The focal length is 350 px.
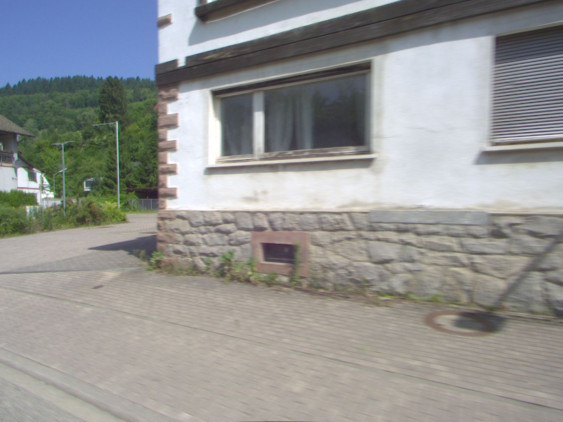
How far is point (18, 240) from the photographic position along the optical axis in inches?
569

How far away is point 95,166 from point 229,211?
8500 cm

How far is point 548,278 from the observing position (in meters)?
4.14

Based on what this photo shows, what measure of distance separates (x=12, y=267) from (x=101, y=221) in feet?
48.1

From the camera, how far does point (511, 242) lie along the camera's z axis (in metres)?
4.30

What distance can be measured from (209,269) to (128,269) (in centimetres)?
206

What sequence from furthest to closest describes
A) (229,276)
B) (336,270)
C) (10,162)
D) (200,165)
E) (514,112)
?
1. (10,162)
2. (200,165)
3. (229,276)
4. (336,270)
5. (514,112)

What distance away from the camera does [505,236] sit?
4.32 m

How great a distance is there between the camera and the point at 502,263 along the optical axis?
170 inches

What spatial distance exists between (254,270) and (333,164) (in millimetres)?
2124

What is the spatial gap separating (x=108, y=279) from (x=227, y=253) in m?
2.49

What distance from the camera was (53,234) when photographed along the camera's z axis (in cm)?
1599

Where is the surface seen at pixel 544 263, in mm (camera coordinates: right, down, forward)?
(3116, 601, 4151)

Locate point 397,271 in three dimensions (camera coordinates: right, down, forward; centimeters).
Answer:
(163, 82, 486)

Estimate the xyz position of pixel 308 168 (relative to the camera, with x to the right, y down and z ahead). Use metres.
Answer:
(0.42, -0.65, 5.56)

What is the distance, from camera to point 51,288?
626cm

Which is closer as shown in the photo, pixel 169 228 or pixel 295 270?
pixel 295 270

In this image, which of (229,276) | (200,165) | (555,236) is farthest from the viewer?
(200,165)

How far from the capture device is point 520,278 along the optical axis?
4.25 meters

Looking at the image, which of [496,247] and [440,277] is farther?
[440,277]

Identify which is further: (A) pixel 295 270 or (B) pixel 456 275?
(A) pixel 295 270

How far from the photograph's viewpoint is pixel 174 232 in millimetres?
6796

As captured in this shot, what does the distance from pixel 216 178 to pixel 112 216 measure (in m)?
19.8
